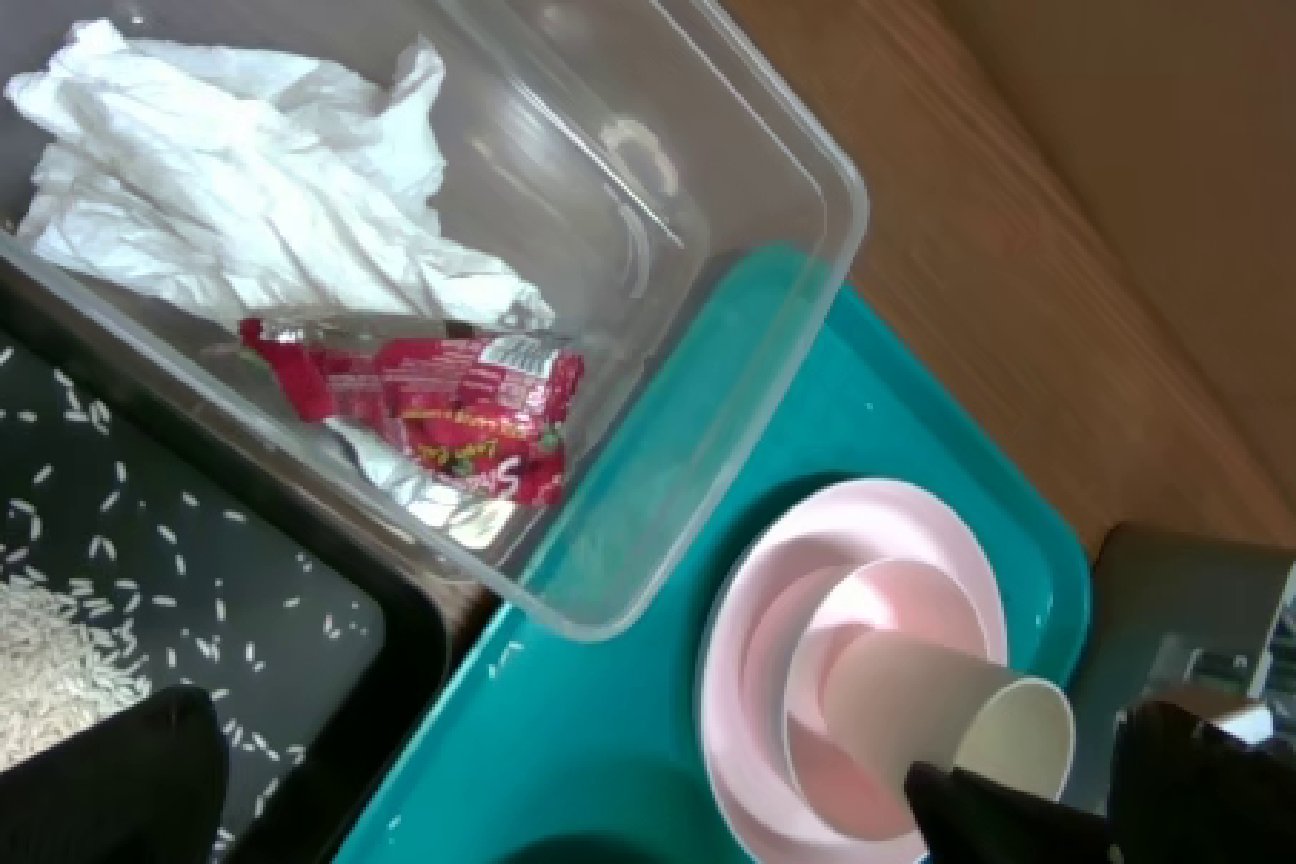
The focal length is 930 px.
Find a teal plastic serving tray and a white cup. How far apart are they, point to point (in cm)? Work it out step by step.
Teal plastic serving tray: pixel (545, 782), depth ≈ 36.1 cm
White cup: pixel (928, 705), depth ≈ 36.5 cm
Difference in the image plane ≈ 15.3 cm
Depth difference = 36.5 - 36.1 = 0.4 cm
Straight-line distance = sqrt(difference in the image plane^2 + depth difference^2) = sqrt(15.3^2 + 0.4^2) = 15.3 cm
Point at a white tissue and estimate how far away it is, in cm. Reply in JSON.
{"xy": [241, 167], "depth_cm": 27.2}
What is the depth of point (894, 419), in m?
0.464
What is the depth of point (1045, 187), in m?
0.537
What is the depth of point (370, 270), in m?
0.286
